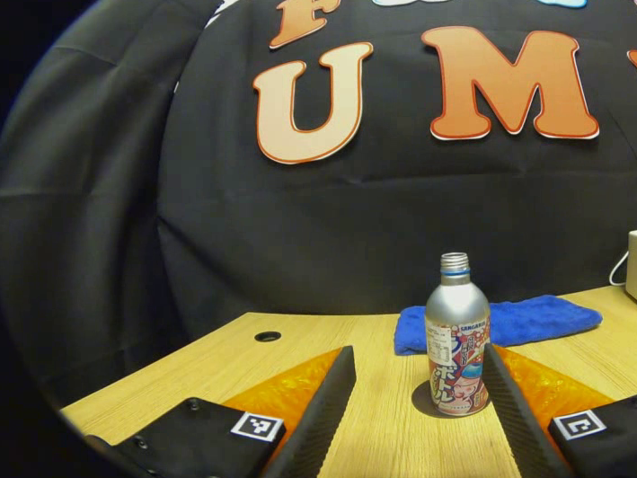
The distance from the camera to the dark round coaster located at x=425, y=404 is 0.190 metres.
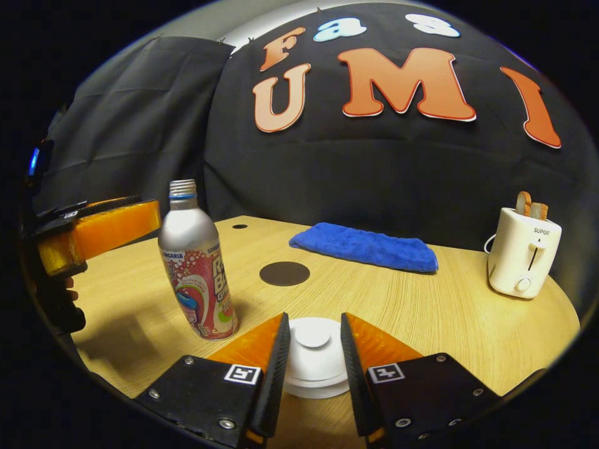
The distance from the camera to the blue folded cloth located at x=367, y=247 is 0.423 metres.
